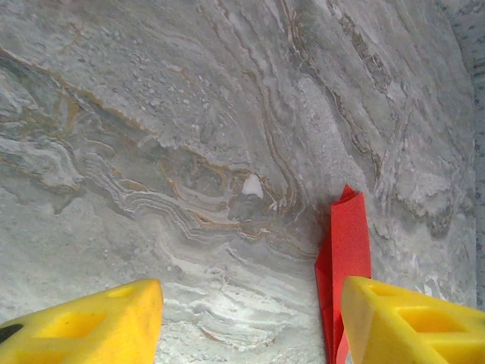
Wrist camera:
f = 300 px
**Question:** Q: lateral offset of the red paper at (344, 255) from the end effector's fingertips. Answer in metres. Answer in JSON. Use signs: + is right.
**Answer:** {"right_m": 0.092}

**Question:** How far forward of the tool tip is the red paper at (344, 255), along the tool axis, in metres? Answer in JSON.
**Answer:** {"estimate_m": 0.161}

